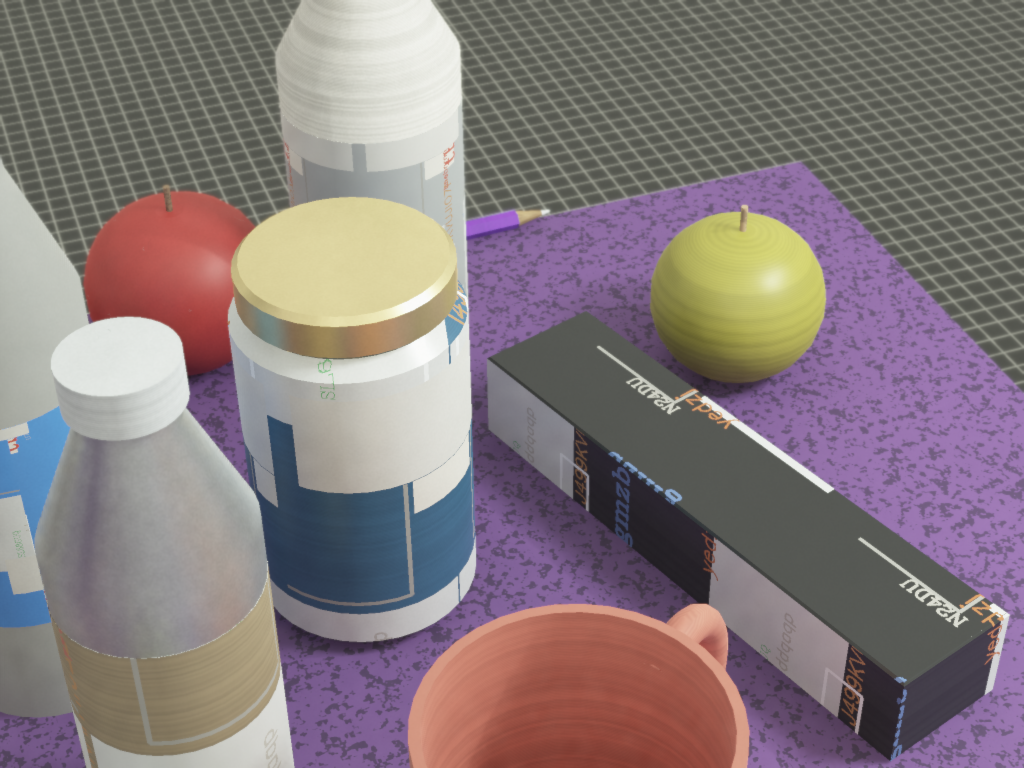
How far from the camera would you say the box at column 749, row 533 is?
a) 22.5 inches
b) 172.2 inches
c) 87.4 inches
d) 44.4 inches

a)

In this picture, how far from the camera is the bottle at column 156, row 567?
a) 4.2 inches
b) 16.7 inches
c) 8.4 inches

b)

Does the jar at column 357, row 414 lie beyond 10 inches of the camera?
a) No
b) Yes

b)

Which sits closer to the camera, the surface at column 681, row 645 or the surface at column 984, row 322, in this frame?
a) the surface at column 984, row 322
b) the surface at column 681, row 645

b)

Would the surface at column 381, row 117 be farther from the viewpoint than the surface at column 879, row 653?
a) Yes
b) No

a)

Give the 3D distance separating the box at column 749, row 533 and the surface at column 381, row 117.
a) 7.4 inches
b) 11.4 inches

a)

